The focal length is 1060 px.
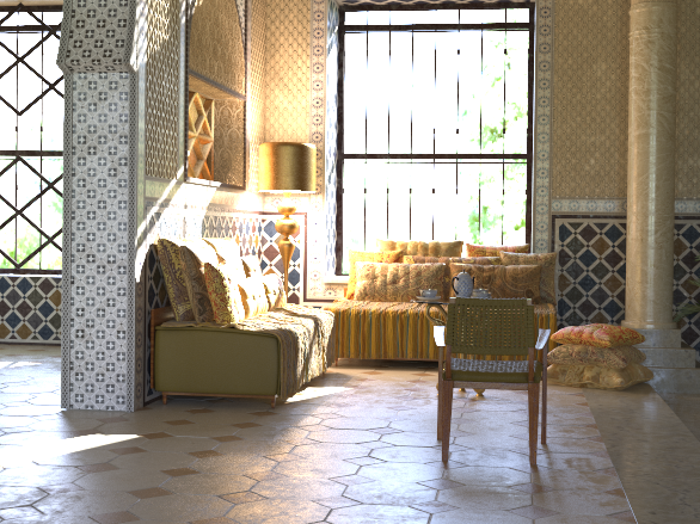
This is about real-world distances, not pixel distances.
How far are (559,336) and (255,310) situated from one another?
3.49 meters

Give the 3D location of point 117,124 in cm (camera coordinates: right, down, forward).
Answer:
(-212, -125, 966)

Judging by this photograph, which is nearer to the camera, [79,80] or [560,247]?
[79,80]

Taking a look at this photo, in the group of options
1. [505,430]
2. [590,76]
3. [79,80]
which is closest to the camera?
[505,430]

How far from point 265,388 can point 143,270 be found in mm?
1594

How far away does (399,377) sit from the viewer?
1222cm

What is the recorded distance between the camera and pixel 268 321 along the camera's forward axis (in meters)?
10.7

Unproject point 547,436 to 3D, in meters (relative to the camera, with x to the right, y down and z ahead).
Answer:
(1.64, 1.45, 8.78)

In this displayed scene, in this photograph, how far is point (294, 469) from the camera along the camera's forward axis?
747cm

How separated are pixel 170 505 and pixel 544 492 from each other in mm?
2392

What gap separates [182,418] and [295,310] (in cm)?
293

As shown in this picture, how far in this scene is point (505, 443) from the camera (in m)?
8.47

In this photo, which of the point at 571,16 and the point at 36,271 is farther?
the point at 36,271

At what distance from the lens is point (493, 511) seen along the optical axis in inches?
251

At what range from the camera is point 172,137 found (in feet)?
35.2

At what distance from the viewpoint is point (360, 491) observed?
6.85 m

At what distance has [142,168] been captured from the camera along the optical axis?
9.88 meters

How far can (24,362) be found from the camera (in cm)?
1322

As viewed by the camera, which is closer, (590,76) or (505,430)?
(505,430)

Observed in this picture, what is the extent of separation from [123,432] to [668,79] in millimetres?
7945

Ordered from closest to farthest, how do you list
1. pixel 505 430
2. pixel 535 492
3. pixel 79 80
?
1. pixel 535 492
2. pixel 505 430
3. pixel 79 80

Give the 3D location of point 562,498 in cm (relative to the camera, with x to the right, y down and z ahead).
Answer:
(135, 150, 673)

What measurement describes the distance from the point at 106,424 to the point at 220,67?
4917 millimetres
